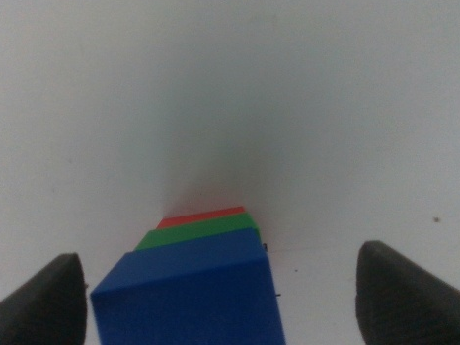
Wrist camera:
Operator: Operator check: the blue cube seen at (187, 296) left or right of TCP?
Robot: Easy: left.
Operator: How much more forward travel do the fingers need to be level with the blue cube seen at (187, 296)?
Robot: About 34 millimetres.
